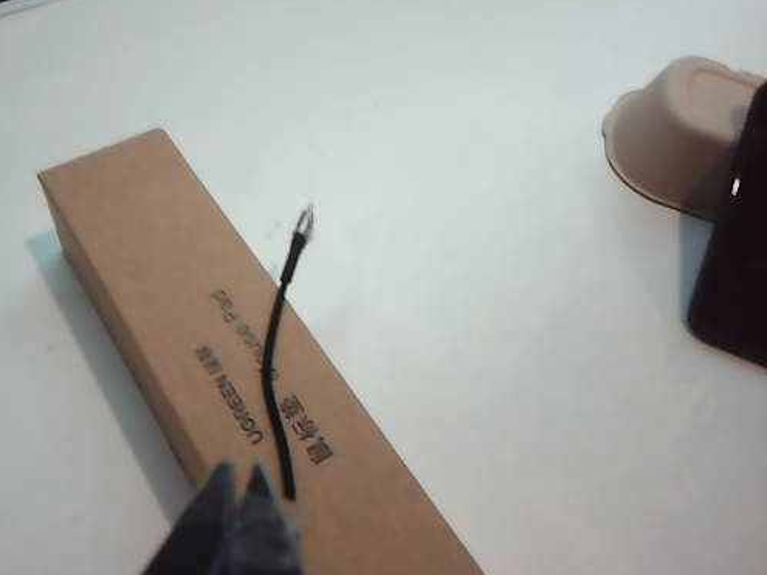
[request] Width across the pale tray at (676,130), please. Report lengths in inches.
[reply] It's about 3.5 in across.
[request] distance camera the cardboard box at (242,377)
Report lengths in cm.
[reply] I'd say 28.6 cm.
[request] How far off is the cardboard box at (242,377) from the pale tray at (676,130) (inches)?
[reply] ~12.8 in
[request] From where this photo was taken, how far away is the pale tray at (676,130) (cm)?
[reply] 44.5 cm.
